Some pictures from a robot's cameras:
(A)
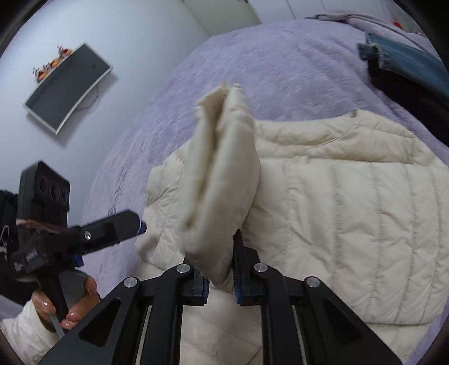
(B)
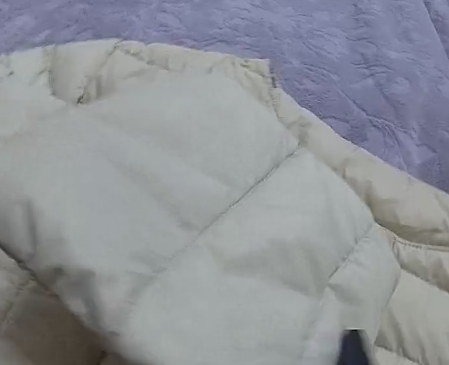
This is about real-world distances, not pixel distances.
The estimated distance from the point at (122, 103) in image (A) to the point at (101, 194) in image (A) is 114.3 cm.
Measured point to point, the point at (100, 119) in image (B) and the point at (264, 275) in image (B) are 5.9 cm apart.
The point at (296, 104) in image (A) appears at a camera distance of 23.7 cm.
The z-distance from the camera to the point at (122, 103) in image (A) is 117.6 cm.
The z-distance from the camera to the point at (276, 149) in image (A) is 18.9 cm.
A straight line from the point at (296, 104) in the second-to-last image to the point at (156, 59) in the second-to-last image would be 178.1 cm long.
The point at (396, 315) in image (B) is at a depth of 14.8 cm.
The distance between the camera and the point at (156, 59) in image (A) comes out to 129.6 cm.
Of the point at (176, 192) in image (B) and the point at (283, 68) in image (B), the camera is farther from the point at (283, 68) in image (B).
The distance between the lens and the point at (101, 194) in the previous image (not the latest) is 45.6 cm.
